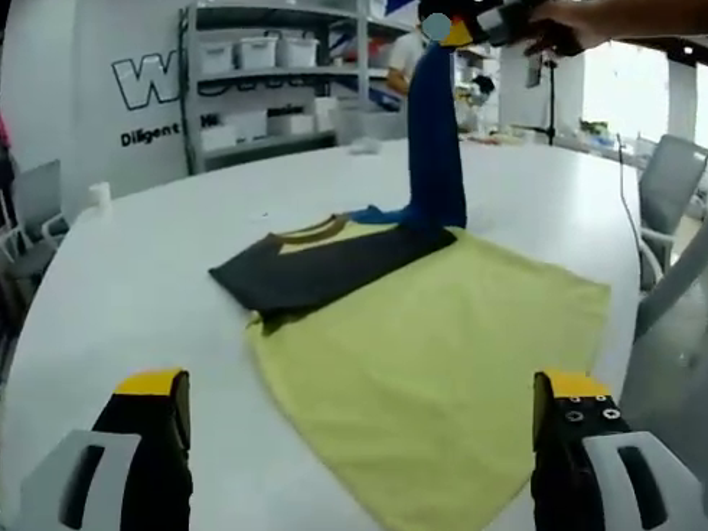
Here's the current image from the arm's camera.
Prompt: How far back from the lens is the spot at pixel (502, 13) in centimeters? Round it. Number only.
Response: 25

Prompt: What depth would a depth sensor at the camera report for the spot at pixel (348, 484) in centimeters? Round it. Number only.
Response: 15

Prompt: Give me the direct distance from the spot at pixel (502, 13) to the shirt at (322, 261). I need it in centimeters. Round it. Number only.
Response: 40

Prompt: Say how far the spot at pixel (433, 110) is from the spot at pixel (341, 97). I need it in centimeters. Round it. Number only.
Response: 300

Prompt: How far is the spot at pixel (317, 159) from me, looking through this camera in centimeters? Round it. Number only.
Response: 103

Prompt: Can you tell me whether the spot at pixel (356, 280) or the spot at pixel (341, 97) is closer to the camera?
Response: spot at pixel (356, 280)

